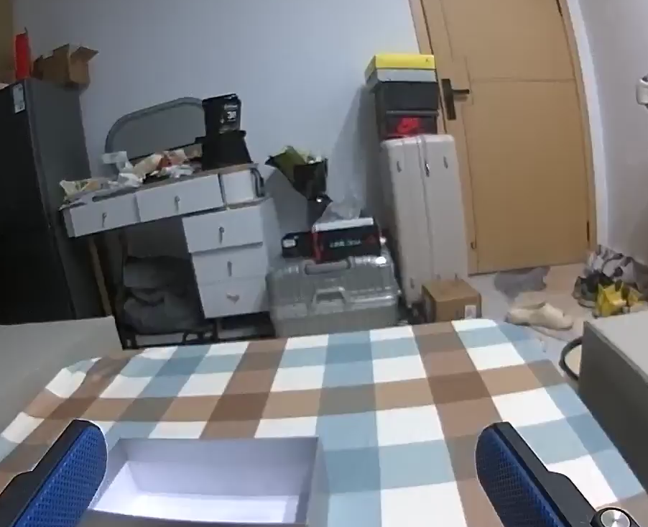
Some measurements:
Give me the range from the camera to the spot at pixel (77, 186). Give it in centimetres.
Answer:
Seen from the camera, the spot at pixel (77, 186) lies at a depth of 196.4 cm.
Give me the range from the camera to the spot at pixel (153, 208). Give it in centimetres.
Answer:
Seen from the camera, the spot at pixel (153, 208) lies at a depth of 178.6 cm.
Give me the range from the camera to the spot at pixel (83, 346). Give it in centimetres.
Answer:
Seen from the camera, the spot at pixel (83, 346) lies at a depth of 67.4 cm.
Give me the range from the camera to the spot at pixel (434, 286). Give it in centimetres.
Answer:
Seen from the camera, the spot at pixel (434, 286) lies at a depth of 166.5 cm.
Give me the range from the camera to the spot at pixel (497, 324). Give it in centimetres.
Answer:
Seen from the camera, the spot at pixel (497, 324) lies at a depth of 62.2 cm.
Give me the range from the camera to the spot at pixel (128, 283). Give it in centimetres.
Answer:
Seen from the camera, the spot at pixel (128, 283) lies at a depth of 201.6 cm.
